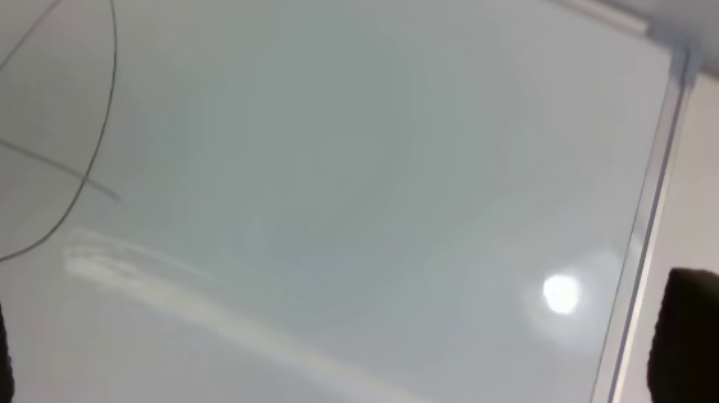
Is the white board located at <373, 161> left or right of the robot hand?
From what I can see, right.
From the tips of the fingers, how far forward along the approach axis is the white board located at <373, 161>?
I'd say 0.401 m.
